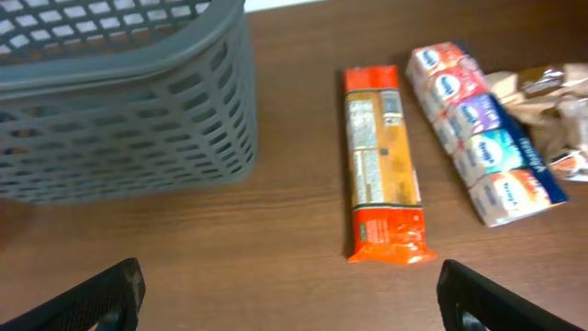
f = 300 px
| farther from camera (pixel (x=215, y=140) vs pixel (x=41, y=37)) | pixel (x=41, y=37) |
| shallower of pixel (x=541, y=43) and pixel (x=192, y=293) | pixel (x=192, y=293) |
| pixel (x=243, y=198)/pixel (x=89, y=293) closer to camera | pixel (x=89, y=293) |
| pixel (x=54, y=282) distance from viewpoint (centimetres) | 40 |
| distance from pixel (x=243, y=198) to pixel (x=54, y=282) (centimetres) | 28 |
